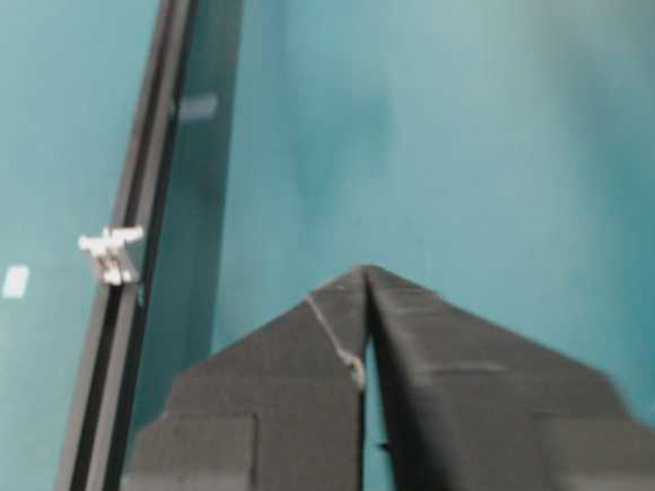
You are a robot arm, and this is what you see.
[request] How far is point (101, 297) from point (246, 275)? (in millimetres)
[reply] 78 millimetres
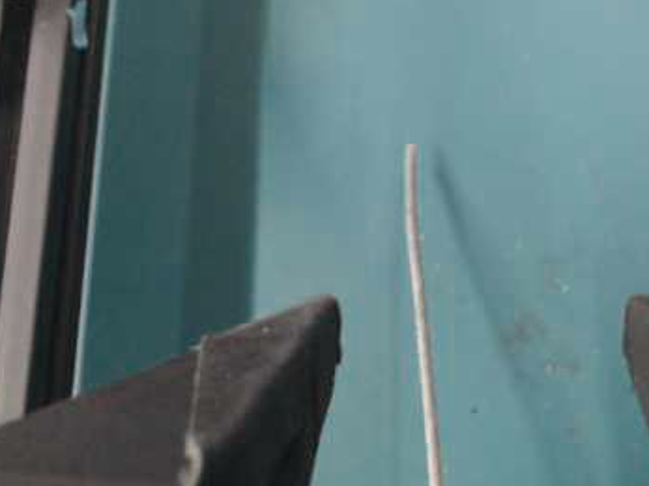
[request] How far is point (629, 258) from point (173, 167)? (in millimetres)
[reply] 96 millimetres
